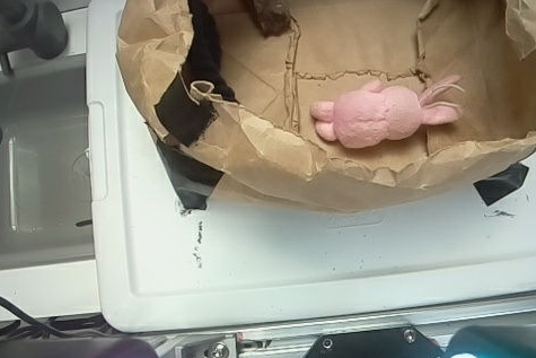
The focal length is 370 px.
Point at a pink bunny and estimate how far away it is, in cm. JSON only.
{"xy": [366, 116], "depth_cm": 26.3}
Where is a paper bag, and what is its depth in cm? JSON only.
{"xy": [407, 20], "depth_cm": 30.5}
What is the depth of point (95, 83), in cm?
31.2
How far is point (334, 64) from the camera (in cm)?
30.6
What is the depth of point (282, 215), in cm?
29.7
